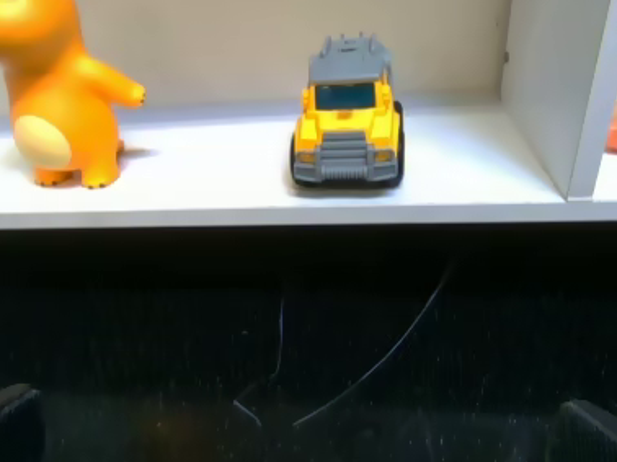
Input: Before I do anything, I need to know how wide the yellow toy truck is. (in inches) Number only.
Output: 2.2
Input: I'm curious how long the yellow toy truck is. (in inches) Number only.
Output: 3.2
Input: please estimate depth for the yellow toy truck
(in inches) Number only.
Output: 11.1
